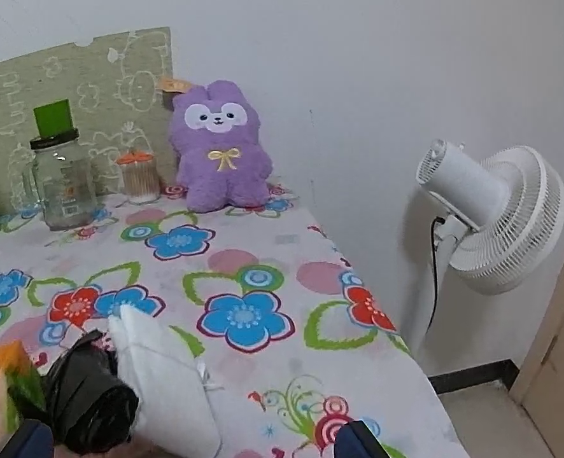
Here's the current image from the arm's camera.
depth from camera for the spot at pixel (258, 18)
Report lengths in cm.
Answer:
About 60.7 centimeters.
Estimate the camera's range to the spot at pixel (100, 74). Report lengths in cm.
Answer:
Estimated at 57.4 centimeters.
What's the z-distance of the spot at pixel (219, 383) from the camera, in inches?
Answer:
I'd say 10.2 inches.
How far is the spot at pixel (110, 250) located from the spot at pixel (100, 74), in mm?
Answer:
approx 332 millimeters
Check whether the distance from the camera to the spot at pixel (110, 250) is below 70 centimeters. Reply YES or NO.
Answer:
YES.
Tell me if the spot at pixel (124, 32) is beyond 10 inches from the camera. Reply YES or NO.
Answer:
YES.
